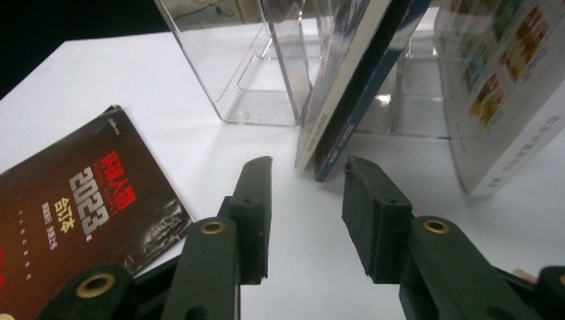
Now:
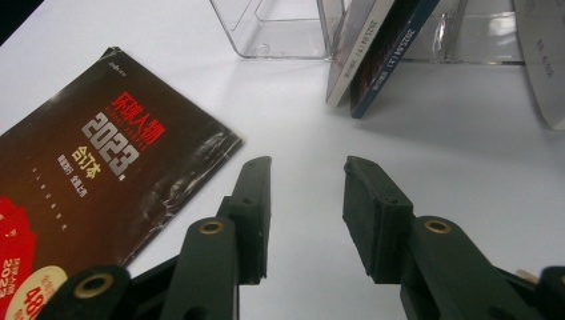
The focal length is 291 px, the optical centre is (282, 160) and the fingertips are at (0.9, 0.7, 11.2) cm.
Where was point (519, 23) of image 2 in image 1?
[446, 105]
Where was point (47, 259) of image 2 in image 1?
[9, 303]
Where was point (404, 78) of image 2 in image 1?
[359, 146]
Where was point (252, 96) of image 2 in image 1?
[231, 159]
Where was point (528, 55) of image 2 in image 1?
[453, 132]
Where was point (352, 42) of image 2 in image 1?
[318, 110]
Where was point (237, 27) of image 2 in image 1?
[224, 95]
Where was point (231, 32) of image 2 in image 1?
[215, 100]
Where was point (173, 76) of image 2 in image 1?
[162, 138]
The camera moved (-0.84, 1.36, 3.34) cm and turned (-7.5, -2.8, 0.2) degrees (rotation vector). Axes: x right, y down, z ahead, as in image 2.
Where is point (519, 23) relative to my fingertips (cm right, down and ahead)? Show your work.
In image 1: (446, 105)
Lens distortion: small
Without the rotation = (446, 105) rotated by (7.5, 2.8, -0.2) degrees = (471, 61)
Parallax in x = 471 - 519 = -48 px
Pixels from centre = 471 - 282 = 189 px
Depth = (focal length * move right - pixels from centre * move ahead) / parallax = (291 * (-0.84) - 189 * 3.34) / (-48) = (-244.44 - 631.26) / (-48) = -875.7 / (-48) = 18.2 cm
Right of the camera: about 15.0 cm
Down from the camera: about -8.7 cm
Offset = (right, down, depth) - fingertips = (15.0, -8.7, 18.2) - (0.9, 0.7, 11.2) = (14.1, -9.4, 7.0) cm
Is that point where the fingertips would close? no
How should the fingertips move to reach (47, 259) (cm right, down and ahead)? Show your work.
In image 1: (9, 303)
Lens distortion: small
Without the rotation = (9, 303) rotated by (7.5, 2.8, -0.2) degrees = (48, 254)
Parallax in y = 254 - 259 = -5 px, too small to triangulate
Estimated depth: about 19.3 cm
Right of the camera: about -15.8 cm
Down from the camera: about 6.6 cm
Offset = (right, down, depth) - fingertips = (-15.8, 6.6, 19.3) - (0.9, 0.7, 11.2) = (-16.7, 5.9, 8.1) cm
Is that point where the fingertips would close? no
